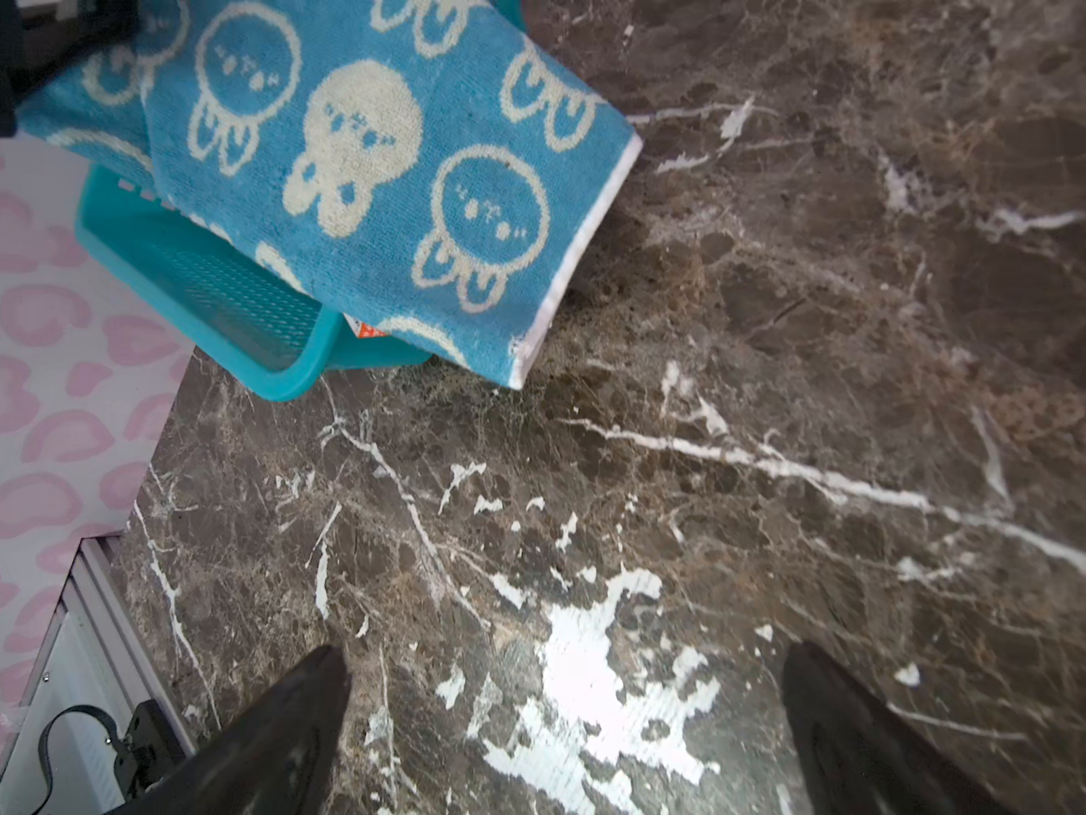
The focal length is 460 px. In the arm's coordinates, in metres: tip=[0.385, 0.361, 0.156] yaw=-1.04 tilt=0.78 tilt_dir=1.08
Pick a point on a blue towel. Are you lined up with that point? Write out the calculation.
Blue towel: at (372, 161)
Where the gripper would land, going straight down: (695, 570)
Offset right in the picture ≈ -0.115 m
Offset up in the picture ≈ 0.173 m
Picture right, in the arm's axes = (cos(yaw), sin(yaw)) = (cos(-1.04), sin(-1.04)) = (0.506, -0.862)
Picture up, in the arm's axes = (-sin(yaw), cos(yaw)) = (0.862, 0.506)
Move = offset right × picture right + offset up × picture up = -0.115 × (0.506, -0.862) + 0.173 × (0.862, 0.506) = (0.091, 0.187) m
New position = tip + move = (0.385, 0.361) + (0.091, 0.187) = (0.476, 0.548) m
Distance to move = √(0.091² + 0.187²) = 0.208 m
Lined up (within 0.02 m)? 0.208 ≥ 0.02, so no
